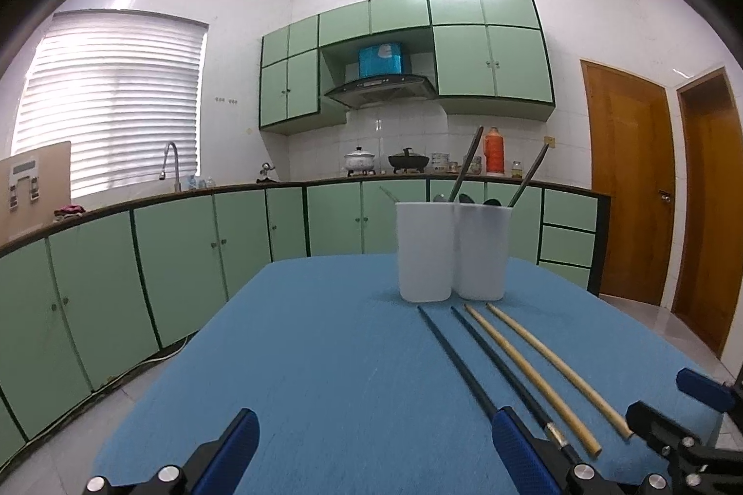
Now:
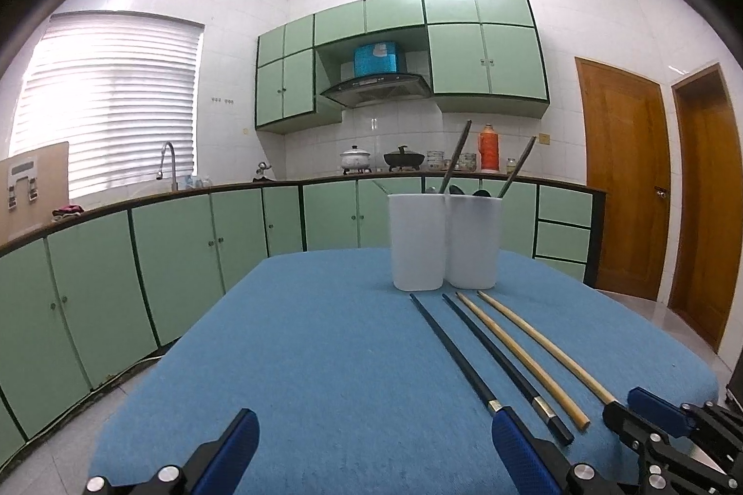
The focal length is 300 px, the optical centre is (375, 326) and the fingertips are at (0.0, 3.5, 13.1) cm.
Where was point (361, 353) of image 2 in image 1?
[366, 367]
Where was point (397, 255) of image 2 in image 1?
[404, 265]
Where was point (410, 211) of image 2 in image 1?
[418, 220]
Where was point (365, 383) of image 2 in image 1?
[371, 403]
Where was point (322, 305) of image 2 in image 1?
[326, 317]
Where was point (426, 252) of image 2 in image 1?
[434, 262]
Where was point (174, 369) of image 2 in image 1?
[176, 373]
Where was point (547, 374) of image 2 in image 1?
[558, 395]
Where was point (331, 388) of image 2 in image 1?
[335, 405]
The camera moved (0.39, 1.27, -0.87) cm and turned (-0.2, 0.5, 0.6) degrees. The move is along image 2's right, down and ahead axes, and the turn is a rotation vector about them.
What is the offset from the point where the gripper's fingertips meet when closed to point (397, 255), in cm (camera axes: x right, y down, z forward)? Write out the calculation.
In image 1: (404, 265)
Lens distortion: small
Corrected for the turn = (404, 265) rotated by (0.2, -0.5, -0.6) degrees = (401, 264)
Disparity in y = 264 - 255 = 9 px, too small to triangulate
Estimated depth ≈ 36.5 cm
Right of the camera ≈ 2.6 cm
Down from the camera ≈ -8.8 cm
Offset = (right, down, depth) - fingertips = (2.6, -8.8, 36.5) - (0.0, 3.5, 13.1) = (2.6, -12.3, 23.4) cm
Between the fingers? no
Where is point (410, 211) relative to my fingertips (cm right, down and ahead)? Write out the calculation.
In image 1: (418, 220)
Lens distortion: small
Corrected for the turn = (418, 220) rotated by (0.2, -0.5, -0.6) degrees = (414, 219)
Disparity in y = 219 - 211 = 8 px, too small to triangulate
Estimated depth ≈ 33.1 cm
Right of the camera ≈ 4.0 cm
Down from the camera ≈ -13.4 cm
Offset = (right, down, depth) - fingertips = (4.0, -13.4, 33.1) - (0.0, 3.5, 13.1) = (4.0, -16.9, 20.0) cm
Between the fingers? no
